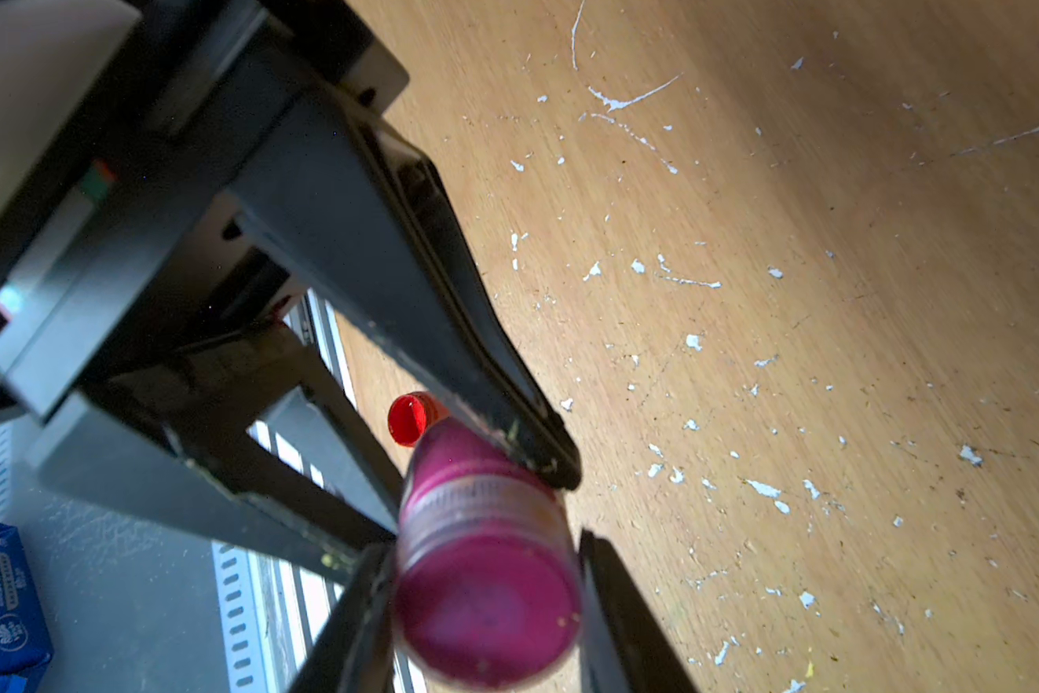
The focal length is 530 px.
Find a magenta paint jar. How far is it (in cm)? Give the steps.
Location: (488, 575)
Opposite edges: (398, 550), (576, 559)
Span in pixels = sqrt((576 - 398)^2 + (559 - 550)^2) = 178 px
True span ≈ 2.8 cm
Depth = focal length * true span / span in pixels = 530 * 2.8 / 178 = 8.3 cm
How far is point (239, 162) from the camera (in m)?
0.08
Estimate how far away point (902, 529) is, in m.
0.23
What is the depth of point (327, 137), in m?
0.08
